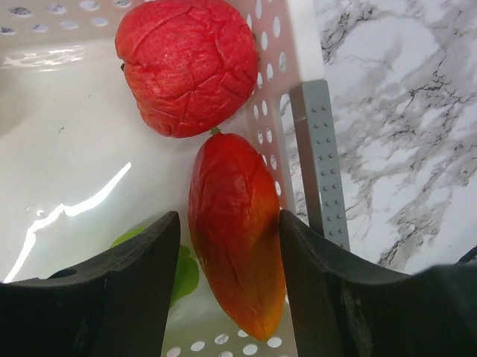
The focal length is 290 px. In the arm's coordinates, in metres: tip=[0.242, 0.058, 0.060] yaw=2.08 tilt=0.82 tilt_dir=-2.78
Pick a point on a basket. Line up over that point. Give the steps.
Basket: at (88, 175)
Spot straight below the gripper: (228, 218)
Offset right in the image ~ -0.082 m
Offset up in the image ~ 0.022 m
Image right, in the arm's axes = (cos(yaw), sin(yaw)) = (cos(2.08), sin(2.08)) = (-0.487, 0.873)
Image up, in the arm's axes = (-sin(yaw), cos(yaw)) = (-0.873, -0.487)
Move = offset right * image right + offset up * image up = -0.082 * (-0.487, 0.873) + 0.022 * (-0.873, -0.487) = (0.021, -0.082) m
Goal = tip + move = (0.242, 0.058) + (0.021, -0.082) = (0.263, -0.024) m
Distance to move = sqrt(0.021**2 + (-0.082)**2) = 0.085 m
Lined up already (within 0.02 m)? 0.085 >= 0.02, so no
